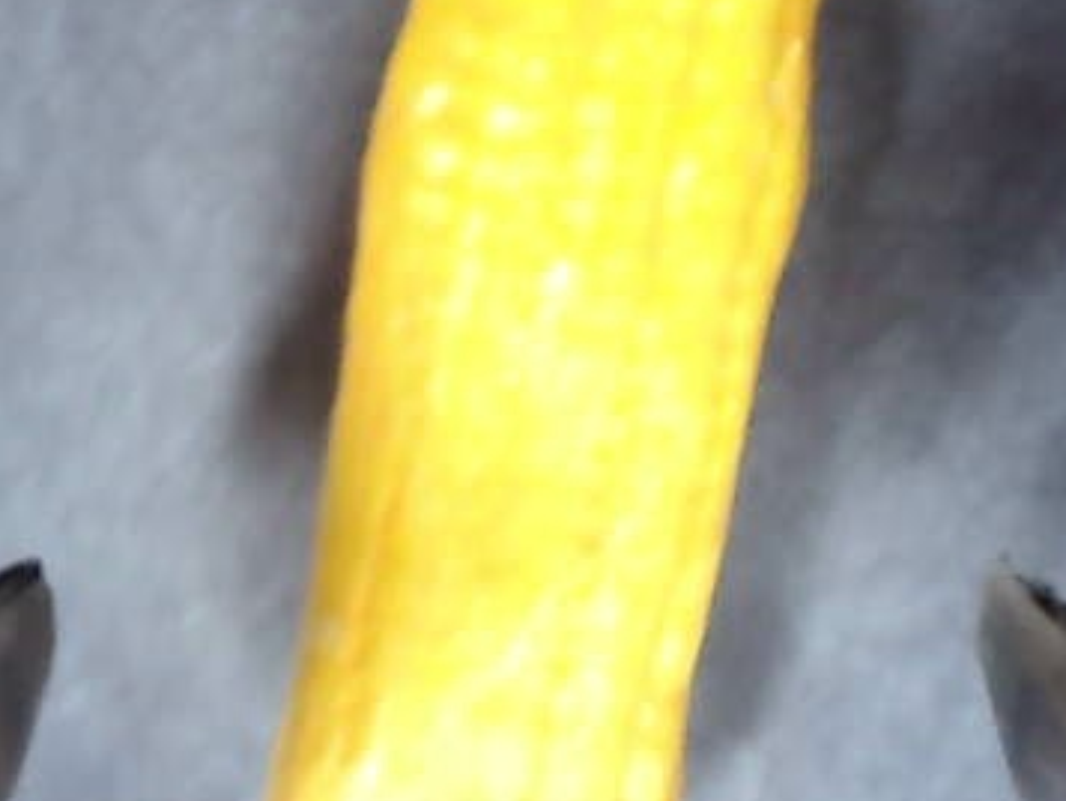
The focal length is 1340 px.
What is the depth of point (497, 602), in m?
0.114
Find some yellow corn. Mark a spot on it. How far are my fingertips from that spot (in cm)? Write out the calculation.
Where the fingertips would meet: pixel (542, 599), depth ≈ 13.4 cm
Yellow corn: pixel (583, 180), depth ≈ 11.0 cm
Forward = object depth - fingertip depth = 11.0 - 13.4 = -2.4 cm
Right of the fingertips ≈ 0.3 cm
Down from the fingertips ≈ -3.9 cm
Straight-line distance = sqrt(forward^2 + right^2 + down^2) = sqrt((-2.4)^2 + 0.3^2 + (-3.9)^2) = 4.6 cm
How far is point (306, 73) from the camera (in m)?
0.145
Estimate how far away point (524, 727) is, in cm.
11.6
